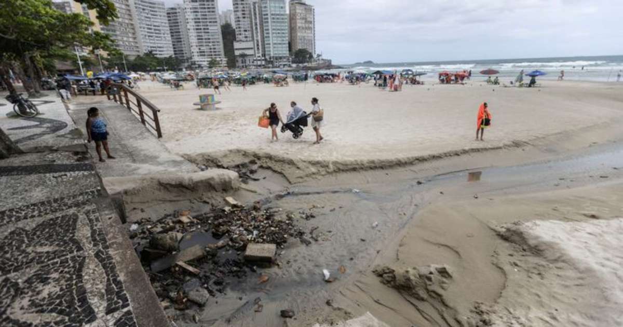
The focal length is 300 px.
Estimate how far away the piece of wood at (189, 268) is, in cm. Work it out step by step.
Edges: (176, 262), (199, 273)
Physical span ≈ 34.8 cm
Span in pixels = √((199 - 176)² + (273 - 262)²) = 25 px
Distance from the camera = focal length × physical span / span in pixels = 300 × 34.8 / 25 = 417.6 cm
